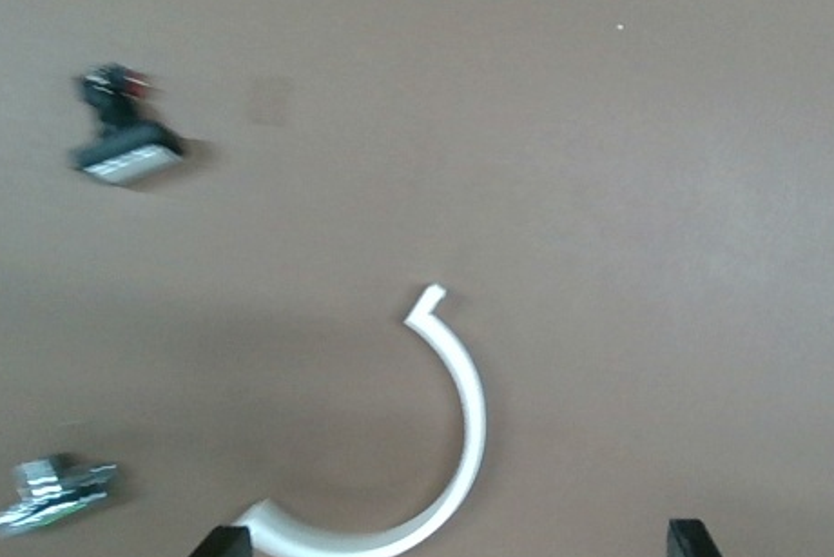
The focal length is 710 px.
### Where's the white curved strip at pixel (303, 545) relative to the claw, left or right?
Left

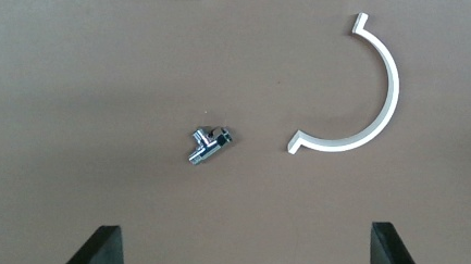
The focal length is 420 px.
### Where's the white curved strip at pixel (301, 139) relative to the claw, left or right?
Right

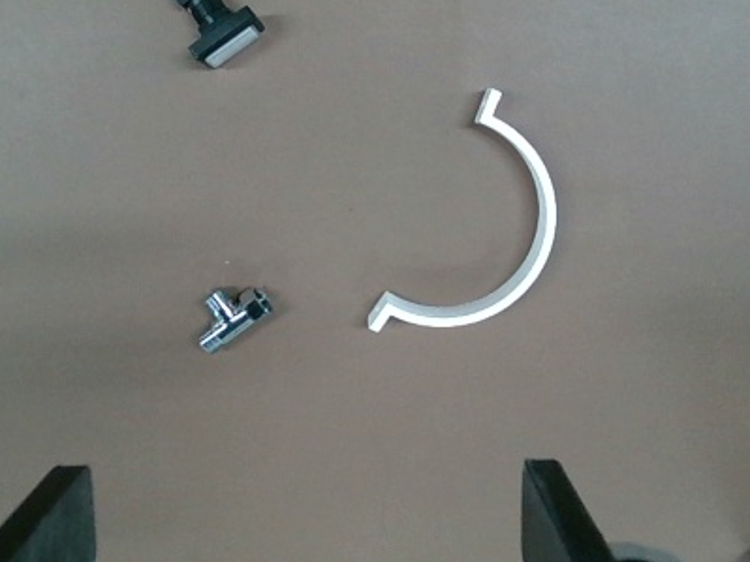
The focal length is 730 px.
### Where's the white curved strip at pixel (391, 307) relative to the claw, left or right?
Right

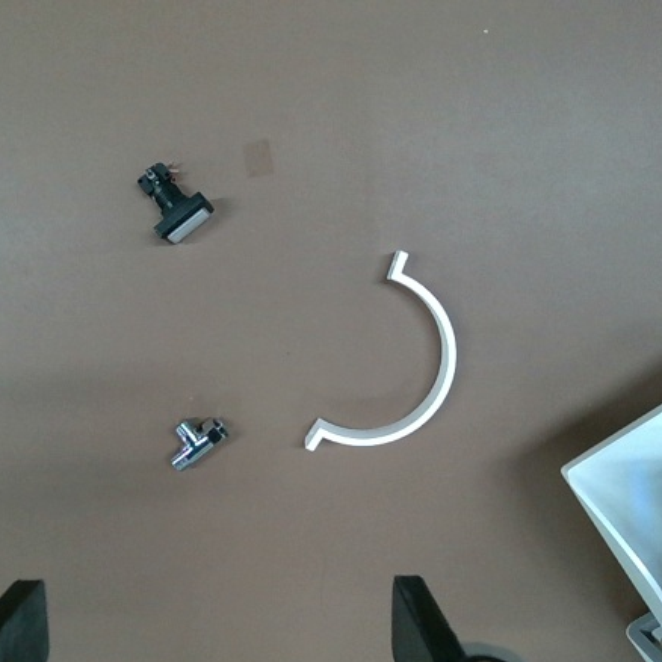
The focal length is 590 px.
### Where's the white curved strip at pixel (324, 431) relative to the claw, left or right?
Right

